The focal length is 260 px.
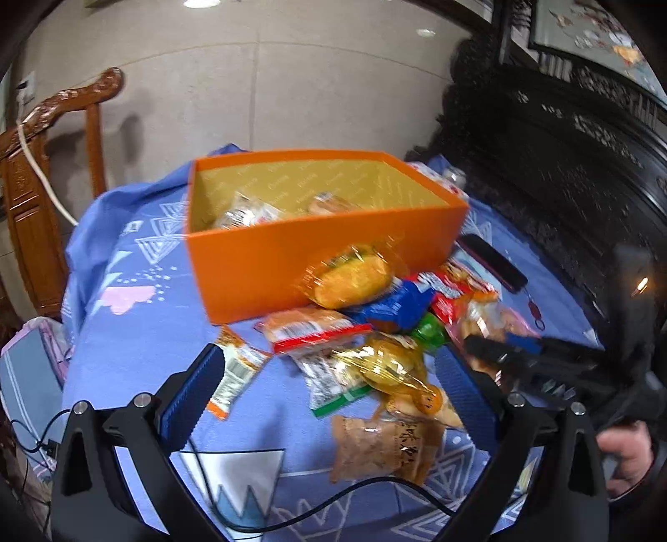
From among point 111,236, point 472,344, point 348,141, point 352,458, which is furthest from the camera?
point 348,141

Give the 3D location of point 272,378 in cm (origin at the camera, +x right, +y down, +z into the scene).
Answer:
(-5.5, 9.7, 22.4)

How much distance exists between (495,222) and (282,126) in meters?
0.55

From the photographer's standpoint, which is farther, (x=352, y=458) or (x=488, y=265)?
(x=488, y=265)

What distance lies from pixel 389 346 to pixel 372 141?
1.897 feet

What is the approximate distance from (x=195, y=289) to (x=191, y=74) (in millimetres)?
466

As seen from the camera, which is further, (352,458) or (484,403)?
(352,458)

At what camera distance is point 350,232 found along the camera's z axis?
24.0cm

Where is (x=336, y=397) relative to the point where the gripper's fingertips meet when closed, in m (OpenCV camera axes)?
(0.006, 0.074, 0.080)

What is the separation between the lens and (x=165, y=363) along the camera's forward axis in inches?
8.29

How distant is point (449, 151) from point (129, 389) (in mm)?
791

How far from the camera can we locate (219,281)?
216mm

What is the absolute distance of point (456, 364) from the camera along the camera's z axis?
0.09 meters

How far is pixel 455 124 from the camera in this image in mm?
525

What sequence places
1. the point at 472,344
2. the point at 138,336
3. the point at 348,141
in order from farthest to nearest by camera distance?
the point at 348,141
the point at 138,336
the point at 472,344

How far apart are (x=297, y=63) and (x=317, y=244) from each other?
47.6cm

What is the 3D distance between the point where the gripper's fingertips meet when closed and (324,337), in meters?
0.07

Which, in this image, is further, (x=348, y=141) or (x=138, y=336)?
(x=348, y=141)

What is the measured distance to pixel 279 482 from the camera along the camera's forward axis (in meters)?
0.15

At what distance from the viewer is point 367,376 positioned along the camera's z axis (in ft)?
0.62

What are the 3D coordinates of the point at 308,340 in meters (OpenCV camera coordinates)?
(-0.017, 0.049, 0.190)

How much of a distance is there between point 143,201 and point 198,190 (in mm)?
236

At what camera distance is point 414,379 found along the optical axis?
7.35 inches

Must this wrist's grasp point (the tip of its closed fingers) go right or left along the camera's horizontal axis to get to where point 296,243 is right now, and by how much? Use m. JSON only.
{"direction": "left", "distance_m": 0.029}

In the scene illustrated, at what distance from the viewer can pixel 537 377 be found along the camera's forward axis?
0.10 meters

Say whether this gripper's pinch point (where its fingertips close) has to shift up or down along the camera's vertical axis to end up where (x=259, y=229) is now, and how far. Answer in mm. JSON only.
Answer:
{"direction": "up", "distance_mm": 71}

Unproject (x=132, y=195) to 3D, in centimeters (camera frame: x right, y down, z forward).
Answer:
(-39.1, -15.7, 37.8)
